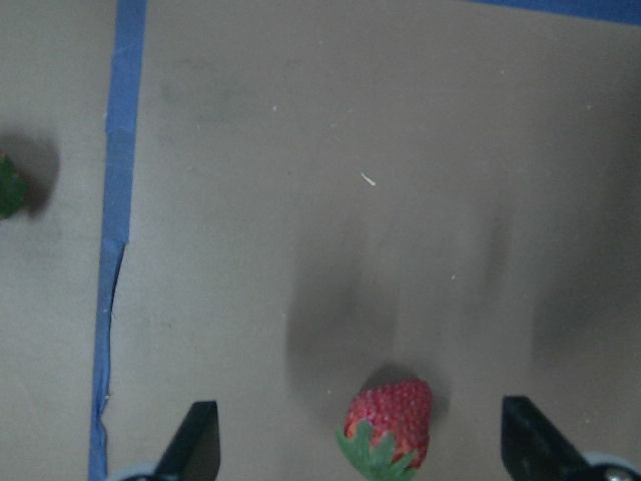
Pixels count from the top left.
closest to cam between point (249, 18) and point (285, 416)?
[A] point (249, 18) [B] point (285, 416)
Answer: A
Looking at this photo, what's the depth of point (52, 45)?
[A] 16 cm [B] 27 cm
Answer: A
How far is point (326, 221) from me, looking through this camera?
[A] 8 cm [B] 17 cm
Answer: B
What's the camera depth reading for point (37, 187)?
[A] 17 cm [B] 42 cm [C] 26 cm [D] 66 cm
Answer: A
